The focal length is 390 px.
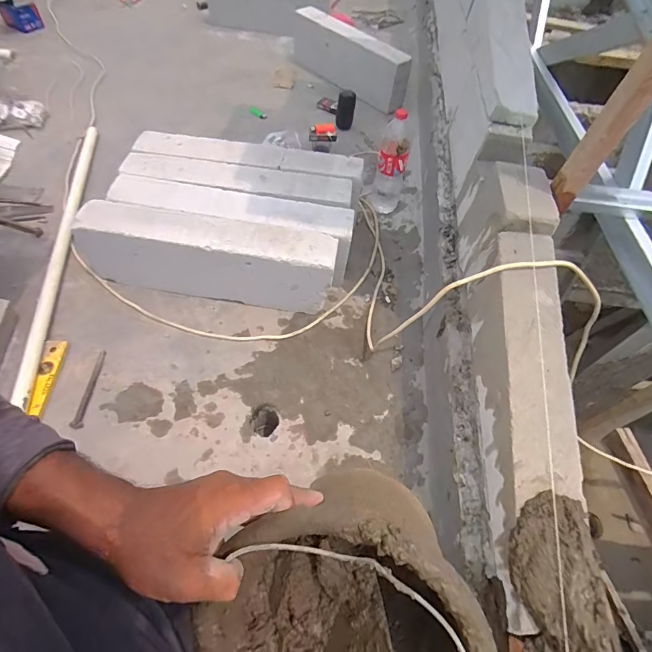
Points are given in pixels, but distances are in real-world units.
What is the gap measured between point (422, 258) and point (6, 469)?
1000 mm

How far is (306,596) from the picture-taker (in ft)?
1.310

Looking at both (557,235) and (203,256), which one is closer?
(203,256)

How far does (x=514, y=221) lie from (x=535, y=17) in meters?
1.394

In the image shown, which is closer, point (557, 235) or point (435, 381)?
point (435, 381)

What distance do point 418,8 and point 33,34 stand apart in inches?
74.69

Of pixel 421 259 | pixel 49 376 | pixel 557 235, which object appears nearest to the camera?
pixel 49 376

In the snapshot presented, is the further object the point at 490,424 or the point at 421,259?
the point at 421,259

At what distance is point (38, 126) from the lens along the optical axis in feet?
4.298

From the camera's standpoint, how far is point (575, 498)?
541 mm

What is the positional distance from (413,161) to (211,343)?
3.061ft

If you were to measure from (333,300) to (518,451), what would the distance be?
1.958 ft

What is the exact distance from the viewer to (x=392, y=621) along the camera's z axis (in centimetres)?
42.8

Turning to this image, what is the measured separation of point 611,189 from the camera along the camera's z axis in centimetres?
101.4

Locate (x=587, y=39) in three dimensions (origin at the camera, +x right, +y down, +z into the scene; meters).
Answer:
(0.912, -1.004, 1.336)

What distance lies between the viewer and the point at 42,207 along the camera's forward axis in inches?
43.90

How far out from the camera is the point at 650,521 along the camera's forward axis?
1.379 metres

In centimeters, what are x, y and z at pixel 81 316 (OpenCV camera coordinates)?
(-58.6, -2.4, 93.8)

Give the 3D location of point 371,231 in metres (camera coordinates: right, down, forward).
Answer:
(0.139, -0.291, 1.195)

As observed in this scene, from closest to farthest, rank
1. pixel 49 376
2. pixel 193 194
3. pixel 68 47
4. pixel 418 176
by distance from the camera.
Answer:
1. pixel 49 376
2. pixel 193 194
3. pixel 418 176
4. pixel 68 47

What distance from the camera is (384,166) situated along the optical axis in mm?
1107

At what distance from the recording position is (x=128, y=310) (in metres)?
0.968

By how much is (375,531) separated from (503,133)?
0.847 meters
